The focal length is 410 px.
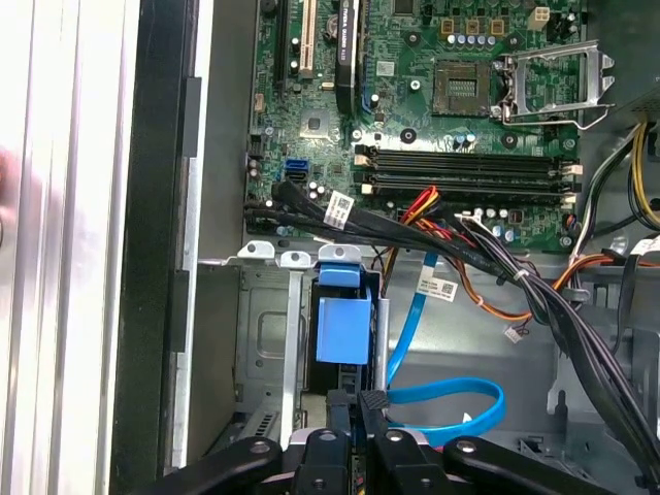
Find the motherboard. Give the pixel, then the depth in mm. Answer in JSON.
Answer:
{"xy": [465, 92], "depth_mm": 305}

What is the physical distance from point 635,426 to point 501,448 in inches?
5.11

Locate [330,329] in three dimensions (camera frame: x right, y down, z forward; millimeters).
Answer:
(1, 32, 167)

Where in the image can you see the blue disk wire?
(452,387)

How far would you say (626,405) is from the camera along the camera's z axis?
0.195 m

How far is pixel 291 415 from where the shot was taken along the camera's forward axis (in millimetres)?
169

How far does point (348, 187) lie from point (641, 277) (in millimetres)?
190

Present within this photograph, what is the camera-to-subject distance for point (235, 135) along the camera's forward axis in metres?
0.270

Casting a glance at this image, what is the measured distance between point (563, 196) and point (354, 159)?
149 millimetres

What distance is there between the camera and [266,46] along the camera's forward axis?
0.315 meters

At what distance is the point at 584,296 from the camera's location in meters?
0.266

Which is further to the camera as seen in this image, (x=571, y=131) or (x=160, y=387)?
(x=571, y=131)

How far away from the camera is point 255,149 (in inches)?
12.09

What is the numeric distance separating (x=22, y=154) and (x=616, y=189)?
1.570 feet

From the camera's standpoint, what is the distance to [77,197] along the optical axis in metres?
0.340

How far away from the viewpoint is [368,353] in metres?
0.170

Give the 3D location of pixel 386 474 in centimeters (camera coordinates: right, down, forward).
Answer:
(1.4, 5.4, 9.9)

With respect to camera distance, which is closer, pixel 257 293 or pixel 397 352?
pixel 397 352

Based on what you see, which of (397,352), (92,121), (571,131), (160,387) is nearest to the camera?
(160,387)
